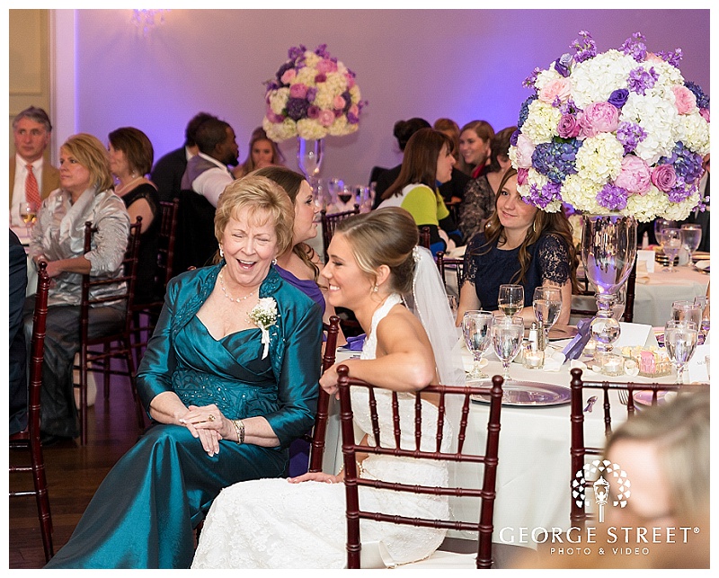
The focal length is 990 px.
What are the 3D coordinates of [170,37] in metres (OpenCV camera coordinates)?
(-1.80, -2.40, 9.44)

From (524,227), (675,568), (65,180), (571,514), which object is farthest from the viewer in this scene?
(65,180)

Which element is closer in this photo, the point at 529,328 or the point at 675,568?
the point at 675,568

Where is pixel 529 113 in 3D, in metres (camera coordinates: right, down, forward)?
(0.52, -0.53, 3.00)

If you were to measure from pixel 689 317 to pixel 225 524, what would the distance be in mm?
1509

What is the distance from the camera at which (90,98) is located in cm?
923

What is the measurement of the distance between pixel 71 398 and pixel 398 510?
2.85 meters

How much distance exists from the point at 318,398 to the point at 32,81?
7.04 metres

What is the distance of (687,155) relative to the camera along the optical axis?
2889mm

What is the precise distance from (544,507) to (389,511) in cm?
40

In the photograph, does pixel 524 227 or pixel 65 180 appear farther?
pixel 65 180

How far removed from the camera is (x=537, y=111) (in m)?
2.95

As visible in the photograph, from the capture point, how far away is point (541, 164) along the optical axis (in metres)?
2.96

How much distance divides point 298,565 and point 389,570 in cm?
25

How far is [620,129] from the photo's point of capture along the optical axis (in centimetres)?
282

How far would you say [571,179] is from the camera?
291 centimetres

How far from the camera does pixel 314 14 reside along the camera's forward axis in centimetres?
971

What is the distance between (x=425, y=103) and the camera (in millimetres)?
10008

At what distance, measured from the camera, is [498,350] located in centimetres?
271

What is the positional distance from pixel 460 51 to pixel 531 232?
251 inches

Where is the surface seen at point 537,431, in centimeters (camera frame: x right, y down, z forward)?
(44, 35, 244)

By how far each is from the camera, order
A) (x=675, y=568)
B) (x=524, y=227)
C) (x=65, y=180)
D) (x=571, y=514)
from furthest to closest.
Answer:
(x=65, y=180) > (x=524, y=227) > (x=571, y=514) > (x=675, y=568)

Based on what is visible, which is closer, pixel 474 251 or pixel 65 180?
pixel 474 251
